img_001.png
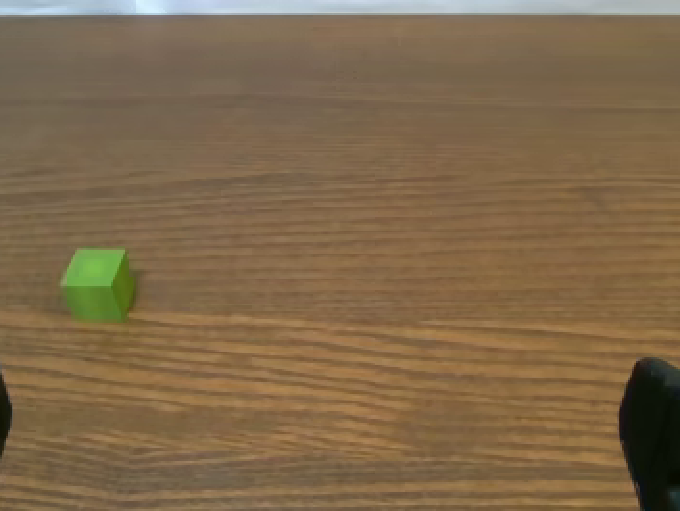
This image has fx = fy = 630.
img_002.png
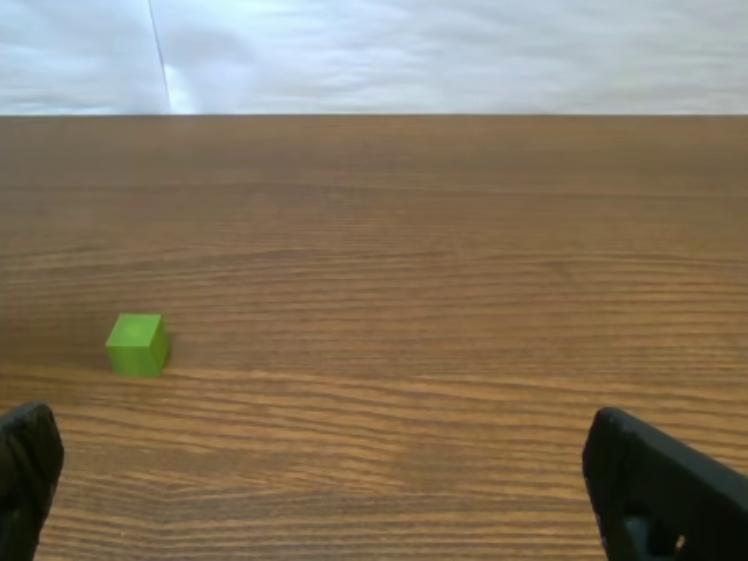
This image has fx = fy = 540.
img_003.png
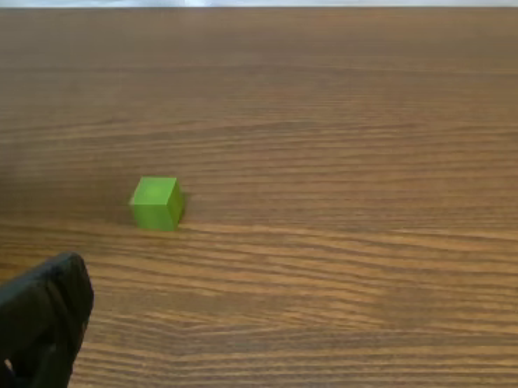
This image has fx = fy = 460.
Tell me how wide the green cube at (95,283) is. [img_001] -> around 3.6 cm
